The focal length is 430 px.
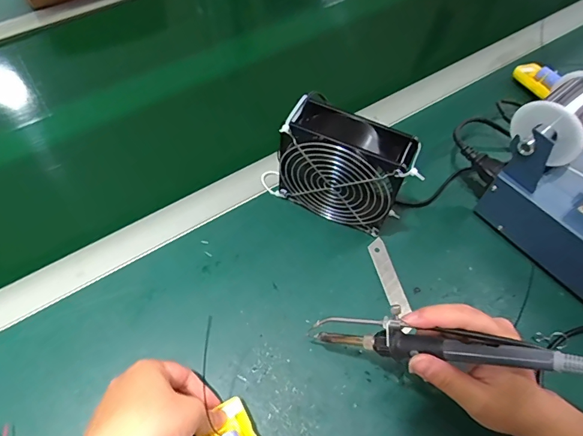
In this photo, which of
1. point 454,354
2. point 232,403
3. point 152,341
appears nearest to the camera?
point 454,354

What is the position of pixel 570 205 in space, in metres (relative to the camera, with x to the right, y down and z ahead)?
(0.260, -0.011, 0.398)

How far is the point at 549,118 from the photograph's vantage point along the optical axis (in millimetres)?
377

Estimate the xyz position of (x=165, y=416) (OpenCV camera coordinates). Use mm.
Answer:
(-86, 135, 289)

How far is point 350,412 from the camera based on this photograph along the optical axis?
36.7 centimetres

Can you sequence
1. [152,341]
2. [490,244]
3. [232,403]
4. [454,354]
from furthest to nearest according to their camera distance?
[490,244]
[152,341]
[232,403]
[454,354]

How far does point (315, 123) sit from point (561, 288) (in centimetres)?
29.5

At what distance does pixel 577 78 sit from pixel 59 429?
1.788 ft

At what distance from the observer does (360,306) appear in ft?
1.373

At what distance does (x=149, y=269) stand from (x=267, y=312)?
0.130 m

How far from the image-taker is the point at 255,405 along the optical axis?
372mm

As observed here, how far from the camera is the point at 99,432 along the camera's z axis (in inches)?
10.79

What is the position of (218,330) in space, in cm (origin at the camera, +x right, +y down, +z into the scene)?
(-6.9, 10.7, 40.5)

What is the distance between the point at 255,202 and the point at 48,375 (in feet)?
0.842

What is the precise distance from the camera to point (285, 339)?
0.401 meters

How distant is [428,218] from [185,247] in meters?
0.268

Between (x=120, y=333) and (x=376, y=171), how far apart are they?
0.920 feet

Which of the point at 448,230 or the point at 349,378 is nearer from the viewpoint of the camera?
the point at 349,378

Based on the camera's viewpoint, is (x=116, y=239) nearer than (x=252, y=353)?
No

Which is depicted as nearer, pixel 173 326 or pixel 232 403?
pixel 232 403

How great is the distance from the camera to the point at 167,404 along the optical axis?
0.295 m

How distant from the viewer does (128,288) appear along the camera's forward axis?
1.383 feet

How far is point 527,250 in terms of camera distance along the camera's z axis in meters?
0.440
